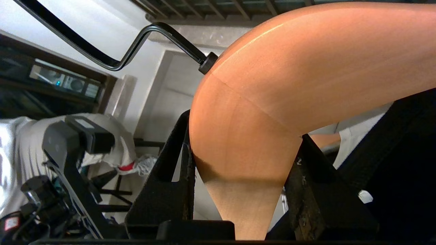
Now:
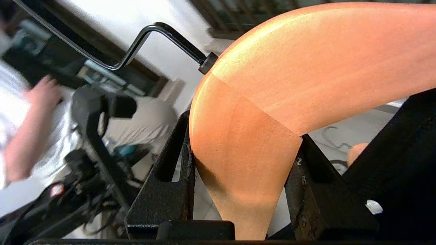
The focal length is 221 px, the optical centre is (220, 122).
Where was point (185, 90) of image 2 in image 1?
[137, 89]
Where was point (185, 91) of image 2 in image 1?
[138, 90]
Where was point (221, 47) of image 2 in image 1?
hidden
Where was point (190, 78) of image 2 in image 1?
[138, 73]
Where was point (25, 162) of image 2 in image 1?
out of view
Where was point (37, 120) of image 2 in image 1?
out of view
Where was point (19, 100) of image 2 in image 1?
out of view
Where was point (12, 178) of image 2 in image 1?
out of view
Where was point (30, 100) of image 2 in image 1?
out of view
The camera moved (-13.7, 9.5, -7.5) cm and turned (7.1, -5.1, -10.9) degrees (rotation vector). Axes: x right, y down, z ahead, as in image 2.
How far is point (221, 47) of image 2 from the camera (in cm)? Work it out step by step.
In image 1: hidden, so can't triangulate
Depth ≈ 135.5 cm
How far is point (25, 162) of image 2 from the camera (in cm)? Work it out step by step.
In image 1: out of view, so can't triangulate
Depth ≈ 71.5 cm
